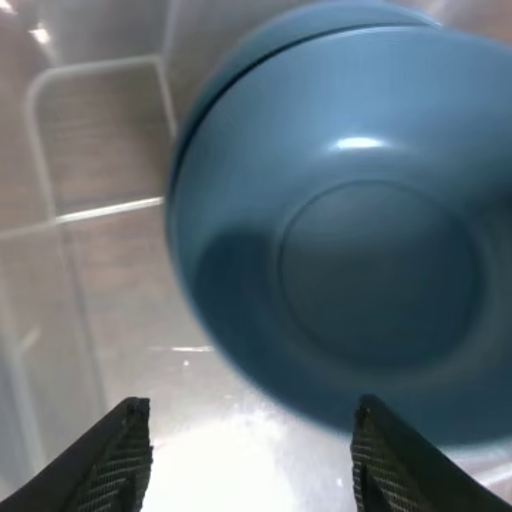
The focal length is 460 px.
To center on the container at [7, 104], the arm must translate left.
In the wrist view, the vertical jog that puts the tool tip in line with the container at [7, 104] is 40mm up.
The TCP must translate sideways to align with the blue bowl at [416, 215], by 87mm right.
